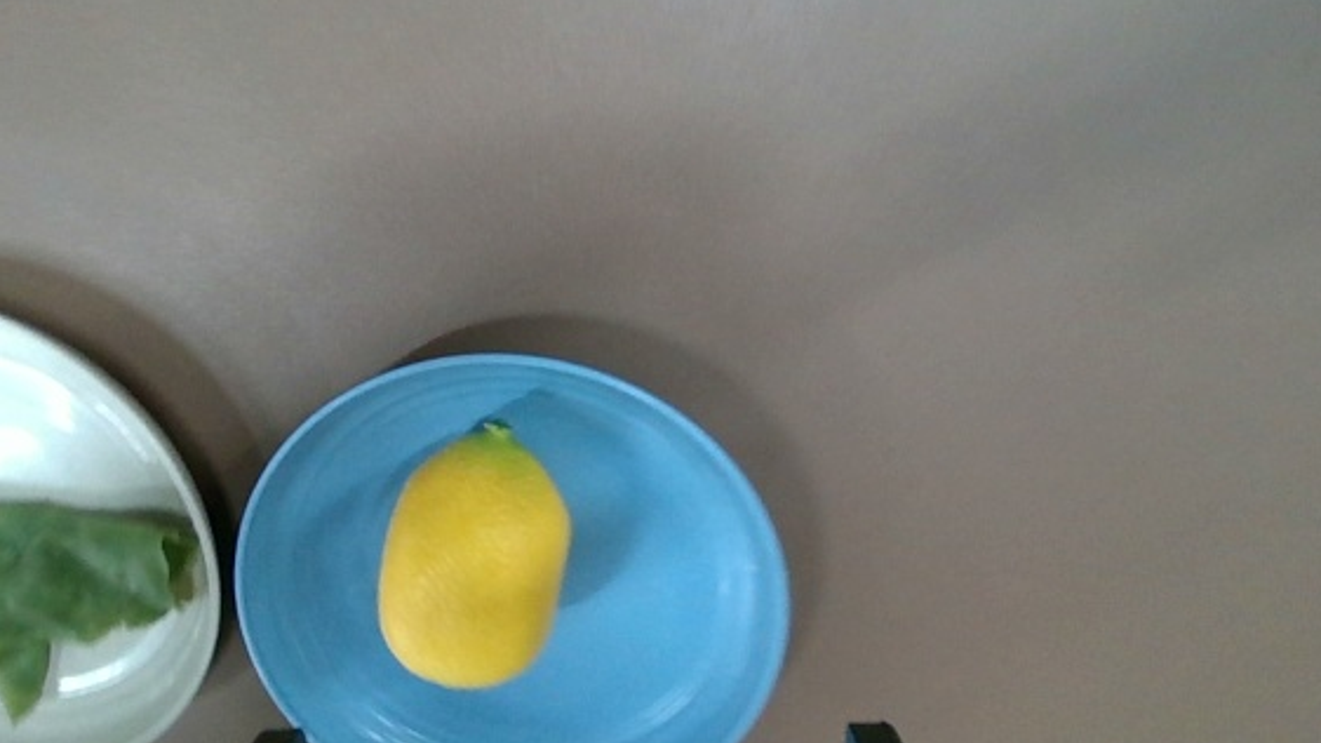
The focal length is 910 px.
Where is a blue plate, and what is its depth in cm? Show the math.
Pixel: (682, 654)
Endpoints: (236, 592), (788, 592)
Size in the image = 788 - 236 = 552 px
Actual size ≈ 20.5 cm
Distance = focal length * actual size / size in the image = 910 * 20.5 / 552 = 33.8 cm
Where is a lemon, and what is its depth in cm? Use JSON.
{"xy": [473, 560], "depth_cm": 28.1}
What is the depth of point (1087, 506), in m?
0.338
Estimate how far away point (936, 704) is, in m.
0.371
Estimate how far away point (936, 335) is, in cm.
31.8
